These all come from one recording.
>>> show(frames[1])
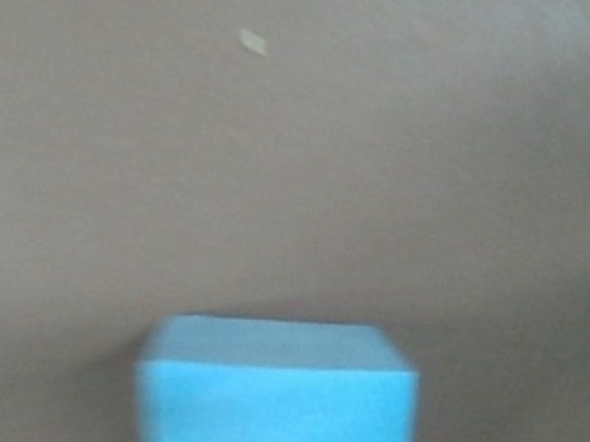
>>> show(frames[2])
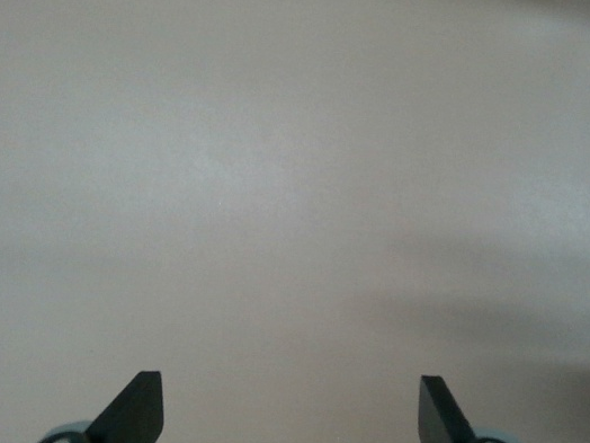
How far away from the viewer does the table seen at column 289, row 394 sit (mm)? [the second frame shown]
570 mm

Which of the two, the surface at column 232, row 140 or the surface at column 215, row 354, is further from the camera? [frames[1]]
the surface at column 232, row 140

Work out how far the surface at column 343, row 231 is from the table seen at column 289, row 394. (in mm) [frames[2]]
227 mm

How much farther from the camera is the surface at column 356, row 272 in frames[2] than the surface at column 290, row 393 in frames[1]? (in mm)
370 mm

